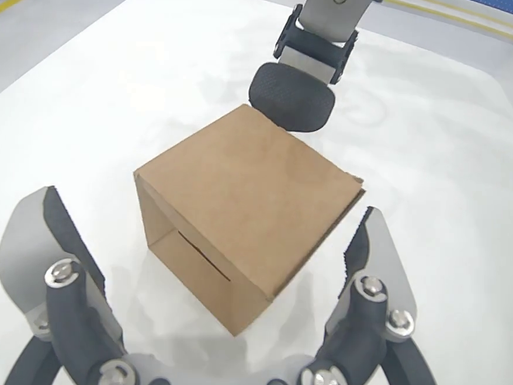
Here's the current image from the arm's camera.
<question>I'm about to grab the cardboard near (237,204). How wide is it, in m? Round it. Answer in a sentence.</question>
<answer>The width across the cardboard near (237,204) works out to 0.11 m.</answer>
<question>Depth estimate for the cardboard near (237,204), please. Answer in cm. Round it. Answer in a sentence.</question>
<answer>Seen from the camera, the cardboard near (237,204) lies at a depth of 12 cm.</answer>
